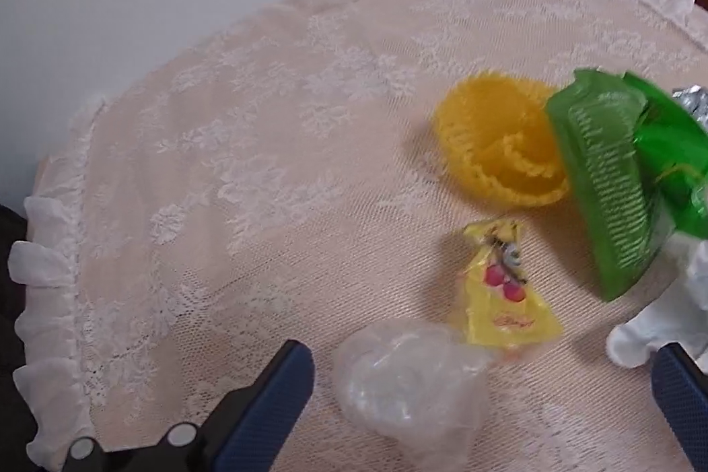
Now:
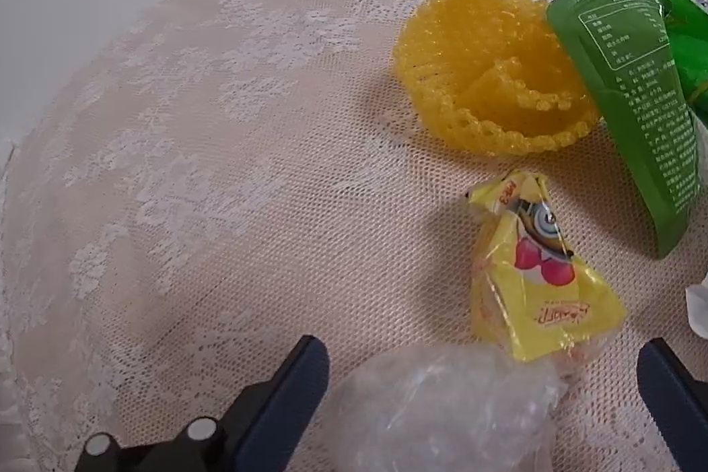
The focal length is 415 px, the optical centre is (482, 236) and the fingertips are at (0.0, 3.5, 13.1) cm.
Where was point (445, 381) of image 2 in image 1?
[418, 342]
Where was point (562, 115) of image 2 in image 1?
[545, 182]
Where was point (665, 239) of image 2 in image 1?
[611, 286]
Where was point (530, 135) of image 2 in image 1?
[520, 192]
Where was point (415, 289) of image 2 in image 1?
[420, 288]
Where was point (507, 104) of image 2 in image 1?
[507, 167]
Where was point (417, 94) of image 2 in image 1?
[447, 147]
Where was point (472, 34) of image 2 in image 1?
[493, 109]
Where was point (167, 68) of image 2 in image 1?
[257, 76]
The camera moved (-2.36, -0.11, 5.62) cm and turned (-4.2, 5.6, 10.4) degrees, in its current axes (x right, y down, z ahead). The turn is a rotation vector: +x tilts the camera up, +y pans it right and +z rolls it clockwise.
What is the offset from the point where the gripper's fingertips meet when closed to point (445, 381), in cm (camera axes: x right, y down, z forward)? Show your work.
In image 1: (418, 342)
Lens distortion: small
Corrected for the turn = (418, 342) rotated by (4.2, -5.6, -10.4) degrees = (395, 325)
Disparity in y = 325 - 381 = -56 px
Pixels from centre = 325 - 236 = 89 px
Depth = (focal length × move down - pixels from centre × move ahead) / disparity = (415 × (-0.11) - 89 × 5.62) / (-56) = (-45.65 - 500.18) / (-56) = -545.83 / (-56) = 9.7 cm
Right of the camera ≈ -0.9 cm
Down from the camera ≈ 3.6 cm
Offset = (right, down, depth) - fingertips = (-0.9, 3.6, 9.7) - (0.0, 3.5, 13.1) = (-0.9, 0.1, -3.4) cm
Between the fingers? maybe
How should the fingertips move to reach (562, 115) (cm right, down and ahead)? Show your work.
In image 1: (545, 182)
Lens distortion: small
Corrected for the turn = (545, 182) rotated by (4.2, -5.6, -10.4) degrees = (491, 145)
Disparity in x = 491 - 562 = -71 px
Pixels from centre = 491 - 482 = 9 px
Depth = (focal length × move right - pixels from centre × move ahead) / disparity = (415 × (-2.36) - 9 × 5.62) / (-71) = (-979.4 - 50.58) / (-71) = -1029.98 / (-71) = 14.5 cm
Right of the camera ≈ 2.9 cm
Down from the camera ≈ -4.4 cm
Offset = (right, down, depth) - fingertips = (2.9, -4.4, 14.5) - (0.0, 3.5, 13.1) = (2.9, -7.9, 1.4) cm
Between the fingers? no
